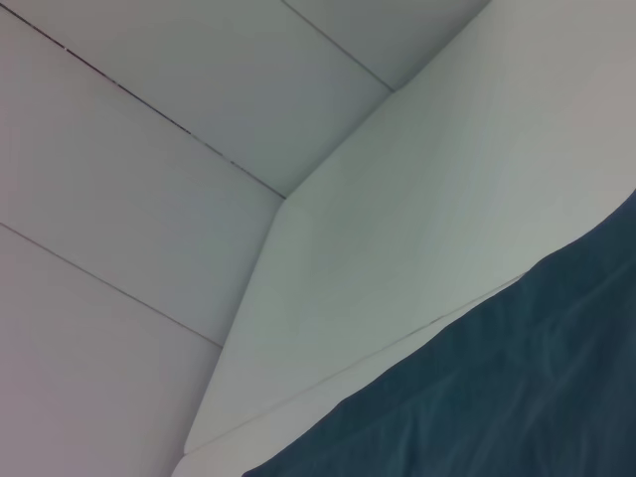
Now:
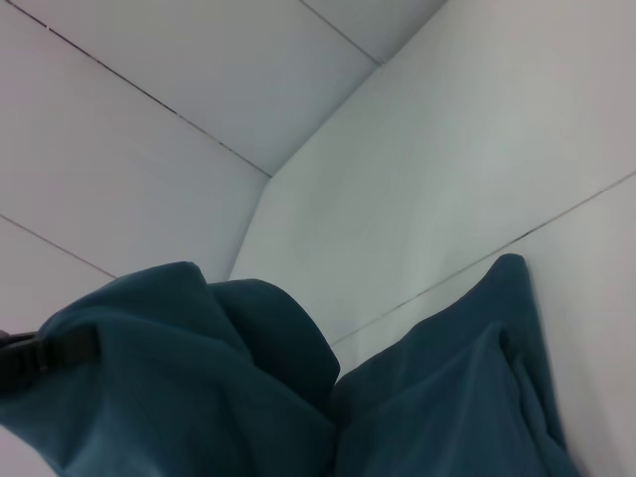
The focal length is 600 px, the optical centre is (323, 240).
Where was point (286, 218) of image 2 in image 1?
[299, 240]
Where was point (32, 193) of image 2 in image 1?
[50, 212]
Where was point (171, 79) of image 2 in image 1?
[188, 102]
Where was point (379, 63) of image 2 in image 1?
[393, 89]
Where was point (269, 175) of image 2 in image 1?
[283, 196]
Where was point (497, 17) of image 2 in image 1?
[511, 49]
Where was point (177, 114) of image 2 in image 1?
[192, 136]
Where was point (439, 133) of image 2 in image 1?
[453, 162]
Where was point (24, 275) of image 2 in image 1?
[40, 294]
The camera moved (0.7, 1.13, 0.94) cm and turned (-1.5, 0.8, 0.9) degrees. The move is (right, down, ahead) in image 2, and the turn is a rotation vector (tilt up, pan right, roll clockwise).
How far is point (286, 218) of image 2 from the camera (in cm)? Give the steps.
Same point in image 1: (299, 240)
Lens distortion: small
Corrected for the turn = (299, 240) rotated by (1.5, -0.8, -0.9) degrees = (290, 225)
Shift in y = 225 - 218 = 7 px, too small to triangulate
Depth by eye ≈ 103.6 cm
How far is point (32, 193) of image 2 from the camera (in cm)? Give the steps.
Same point in image 1: (50, 212)
Lens distortion: small
Corrected for the turn = (50, 212) rotated by (1.5, -0.8, -0.9) degrees = (39, 200)
Shift in x = 39 - 32 = 7 px, too small to triangulate
Depth by eye ≈ 100.5 cm
